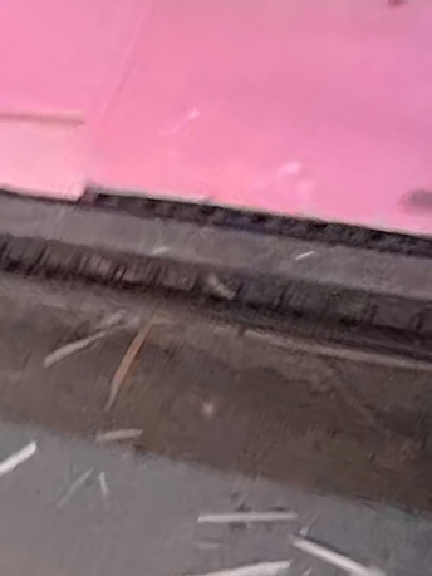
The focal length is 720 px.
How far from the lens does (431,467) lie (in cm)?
146.2

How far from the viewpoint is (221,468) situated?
1591mm

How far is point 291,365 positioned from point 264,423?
0.143 m

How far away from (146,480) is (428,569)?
645mm

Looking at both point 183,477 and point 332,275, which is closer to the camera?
point 332,275

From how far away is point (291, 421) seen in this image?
5.145 ft

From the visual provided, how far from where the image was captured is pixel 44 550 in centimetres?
154.5

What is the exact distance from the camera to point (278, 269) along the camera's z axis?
98.2 cm

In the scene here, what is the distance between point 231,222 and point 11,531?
0.980m

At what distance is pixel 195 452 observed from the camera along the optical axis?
162.6cm

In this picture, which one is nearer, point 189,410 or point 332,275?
point 332,275

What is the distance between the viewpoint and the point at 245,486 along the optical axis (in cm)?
155.8

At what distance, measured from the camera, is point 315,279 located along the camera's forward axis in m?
0.979

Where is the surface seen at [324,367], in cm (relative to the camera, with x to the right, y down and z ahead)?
(23.6, 17.3, 153.7)

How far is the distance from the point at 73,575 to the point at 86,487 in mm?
201

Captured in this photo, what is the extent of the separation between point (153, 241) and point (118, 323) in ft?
2.605

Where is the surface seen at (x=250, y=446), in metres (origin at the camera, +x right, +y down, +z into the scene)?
(0.077, 0.353, 1.568)

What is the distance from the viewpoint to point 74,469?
5.314 ft

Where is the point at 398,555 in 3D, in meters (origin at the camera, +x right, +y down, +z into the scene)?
(0.381, 0.557, 1.439)

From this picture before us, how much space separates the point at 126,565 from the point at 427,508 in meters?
0.661
